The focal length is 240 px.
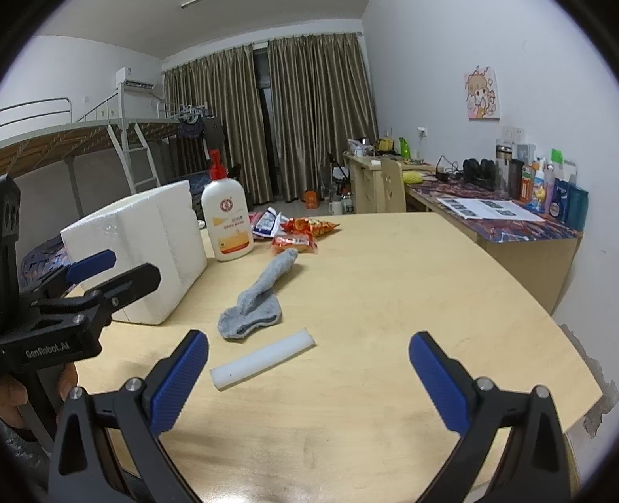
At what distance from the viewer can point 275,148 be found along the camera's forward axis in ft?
11.561

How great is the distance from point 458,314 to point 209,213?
39.8 cm

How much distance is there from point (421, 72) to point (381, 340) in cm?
212.8

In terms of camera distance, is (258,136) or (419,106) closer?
(419,106)

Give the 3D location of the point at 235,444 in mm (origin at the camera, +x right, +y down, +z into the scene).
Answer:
(-57, 146, 135)

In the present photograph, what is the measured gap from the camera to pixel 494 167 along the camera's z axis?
844 millimetres

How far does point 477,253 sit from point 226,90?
3907 millimetres

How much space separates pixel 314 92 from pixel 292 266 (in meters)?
3.522

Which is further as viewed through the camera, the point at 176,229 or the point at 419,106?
the point at 419,106

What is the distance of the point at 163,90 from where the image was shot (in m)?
2.902

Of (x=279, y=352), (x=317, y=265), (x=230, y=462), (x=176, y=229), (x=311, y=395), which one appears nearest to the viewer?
(x=230, y=462)

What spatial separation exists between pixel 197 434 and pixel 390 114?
3134mm

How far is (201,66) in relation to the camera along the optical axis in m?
2.751

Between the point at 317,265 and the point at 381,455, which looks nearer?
the point at 381,455

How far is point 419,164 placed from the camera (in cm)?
163.6

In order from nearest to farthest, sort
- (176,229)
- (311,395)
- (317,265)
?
(311,395), (176,229), (317,265)

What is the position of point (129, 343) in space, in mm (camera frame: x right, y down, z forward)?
(-234, 117, 234)

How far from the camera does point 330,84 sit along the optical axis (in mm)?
2938

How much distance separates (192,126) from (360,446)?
10.319ft

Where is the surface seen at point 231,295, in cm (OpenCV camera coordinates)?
(-10.9, 6.1, 32.5)

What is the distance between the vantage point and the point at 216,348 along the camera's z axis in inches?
9.17

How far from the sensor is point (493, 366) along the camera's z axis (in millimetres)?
166

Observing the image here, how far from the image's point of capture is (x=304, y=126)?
3.180 m
